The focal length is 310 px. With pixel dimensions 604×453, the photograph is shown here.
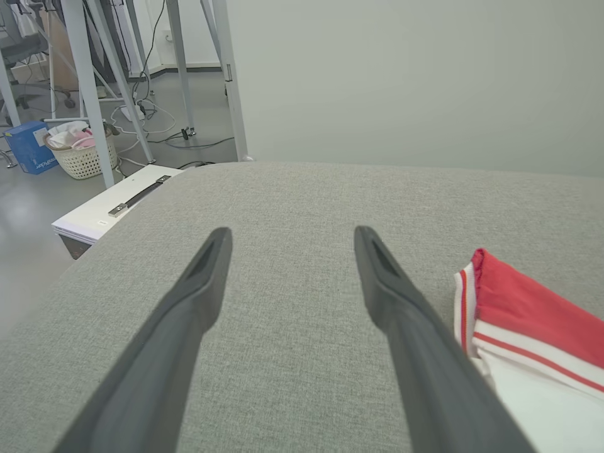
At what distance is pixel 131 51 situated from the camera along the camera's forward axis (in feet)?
6.894

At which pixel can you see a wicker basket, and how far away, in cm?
(83, 154), 119.4 cm

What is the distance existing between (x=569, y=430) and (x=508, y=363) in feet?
0.133

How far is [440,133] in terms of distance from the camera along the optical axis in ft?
2.062

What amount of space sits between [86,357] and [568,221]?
45.8 centimetres

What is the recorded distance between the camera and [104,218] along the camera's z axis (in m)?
0.716

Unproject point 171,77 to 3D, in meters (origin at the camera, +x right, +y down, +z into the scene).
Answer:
(-1.220, -1.404, 2.725)

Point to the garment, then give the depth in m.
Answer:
(545, 321), 0.201 m

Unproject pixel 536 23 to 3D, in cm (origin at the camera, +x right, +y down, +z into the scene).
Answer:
(37.7, -32.6, 48.6)

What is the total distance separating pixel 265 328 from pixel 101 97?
2.830 meters

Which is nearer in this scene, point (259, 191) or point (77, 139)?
point (259, 191)

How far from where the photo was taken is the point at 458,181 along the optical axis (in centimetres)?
39.9

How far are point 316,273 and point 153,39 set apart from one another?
9.780 feet

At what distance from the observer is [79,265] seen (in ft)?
1.073

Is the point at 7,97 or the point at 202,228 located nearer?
the point at 202,228

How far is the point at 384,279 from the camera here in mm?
88

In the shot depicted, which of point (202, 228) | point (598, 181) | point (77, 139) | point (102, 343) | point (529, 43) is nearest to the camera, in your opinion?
point (102, 343)

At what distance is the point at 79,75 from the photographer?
0.856 meters

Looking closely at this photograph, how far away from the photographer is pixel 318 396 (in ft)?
0.657
